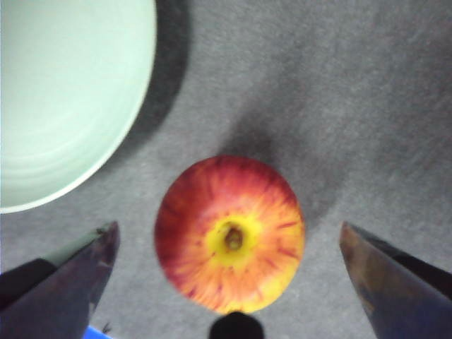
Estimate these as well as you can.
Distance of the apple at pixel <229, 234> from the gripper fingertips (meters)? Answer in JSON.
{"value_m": 0.003}
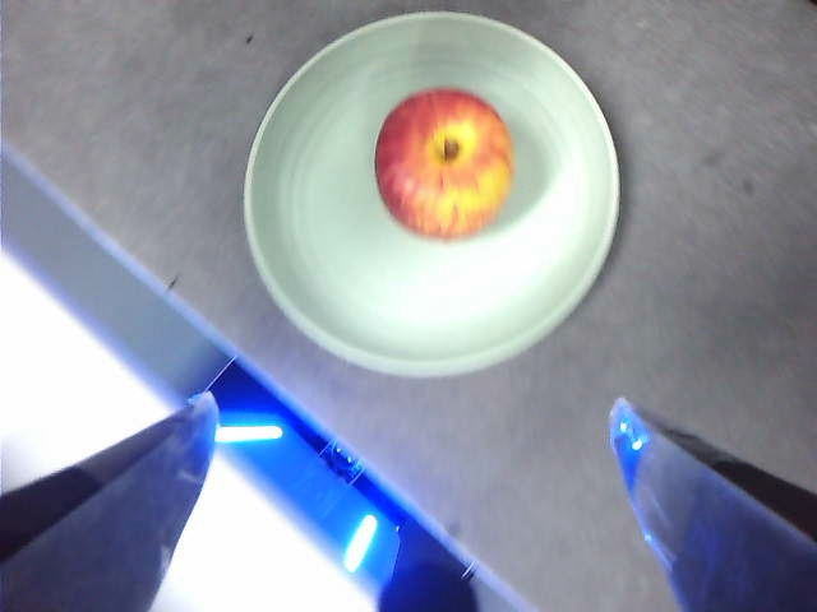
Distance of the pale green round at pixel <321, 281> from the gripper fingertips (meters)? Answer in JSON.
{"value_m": 0.209}
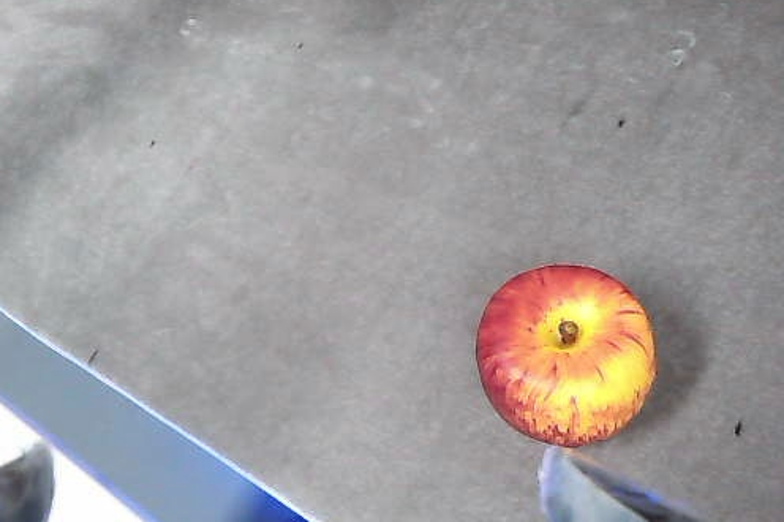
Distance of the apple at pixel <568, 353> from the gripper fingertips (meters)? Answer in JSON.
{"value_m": 0.176}
